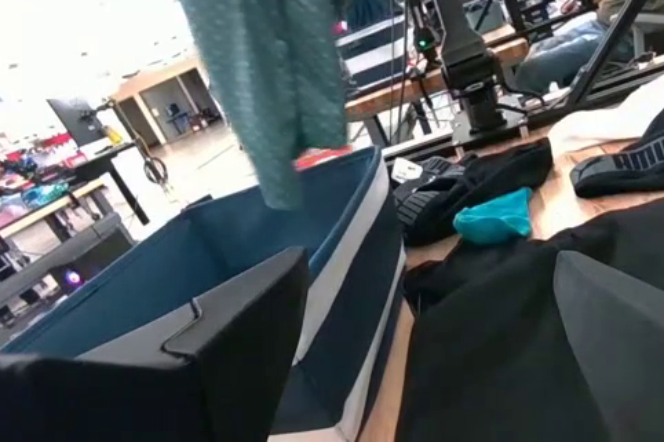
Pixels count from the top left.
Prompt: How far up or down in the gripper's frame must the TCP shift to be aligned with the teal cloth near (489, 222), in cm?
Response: 10.9 down

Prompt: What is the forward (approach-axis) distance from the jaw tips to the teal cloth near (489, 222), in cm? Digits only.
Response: 28.9

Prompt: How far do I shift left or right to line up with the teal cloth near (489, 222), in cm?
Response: 7.2 to the right

